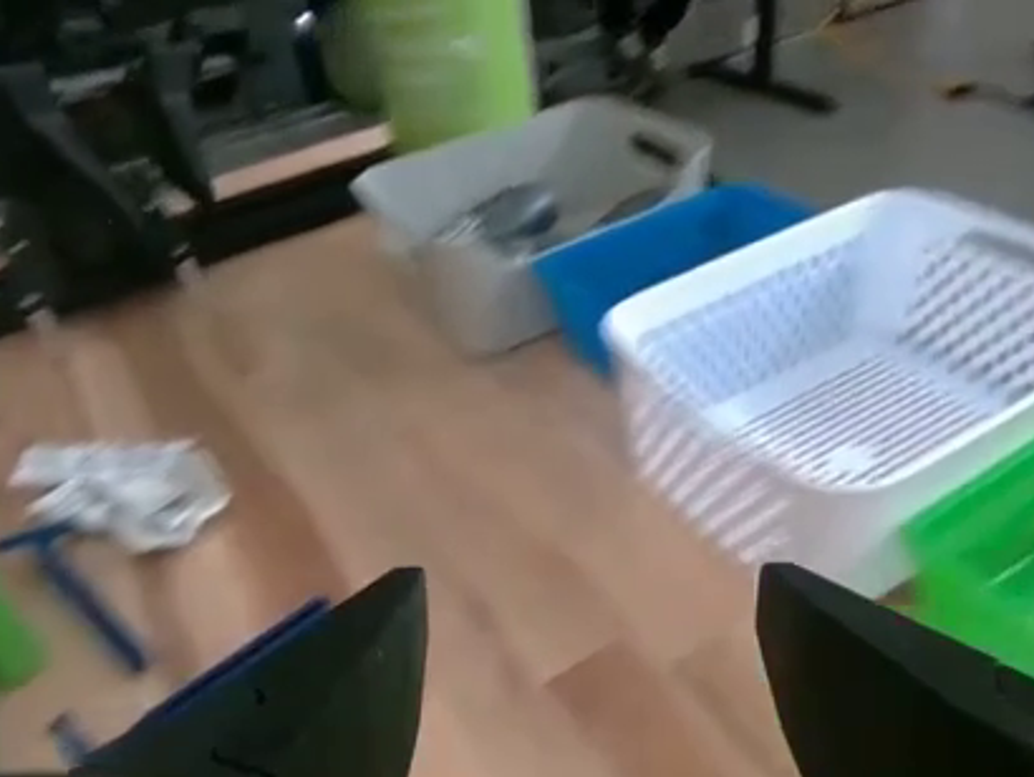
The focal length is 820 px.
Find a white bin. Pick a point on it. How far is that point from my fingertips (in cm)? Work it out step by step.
Where the fingertips would meet: at (607, 592), depth ≈ 10.9 cm
White bin: at (868, 351), depth ≈ 44.6 cm
Ahead = object depth - fingertip depth = 44.6 - 10.9 = 33.7 cm
Right of the fingertips ≈ 17.6 cm
Down from the fingertips ≈ -7.4 cm
Total distance = sqrt(ahead^2 + right^2 + down^2) = sqrt(33.7^2 + 17.6^2 + (-7.4)^2) = 38.7 cm
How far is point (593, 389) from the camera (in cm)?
45.9
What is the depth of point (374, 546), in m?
0.387
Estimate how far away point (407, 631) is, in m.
0.091
